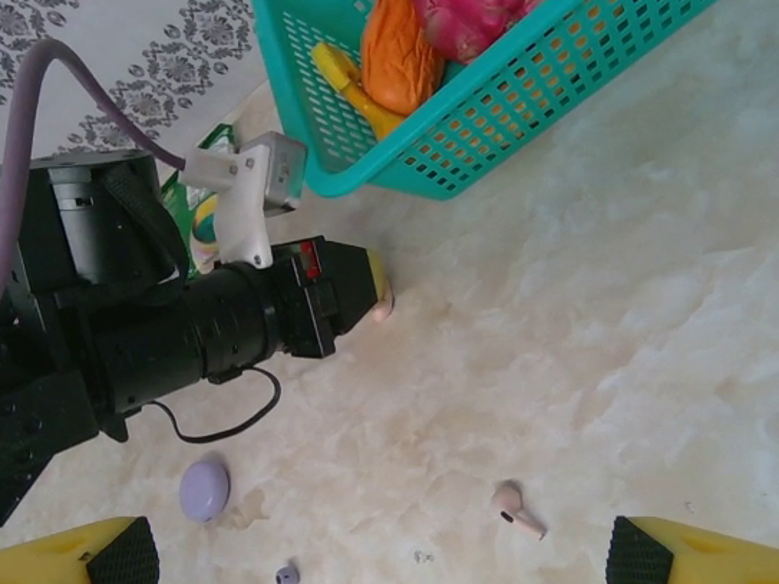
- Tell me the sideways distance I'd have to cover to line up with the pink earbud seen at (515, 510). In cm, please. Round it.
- 7 cm right
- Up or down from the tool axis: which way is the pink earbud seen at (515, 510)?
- Down
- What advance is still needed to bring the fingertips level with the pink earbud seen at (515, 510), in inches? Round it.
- Approximately 6 in
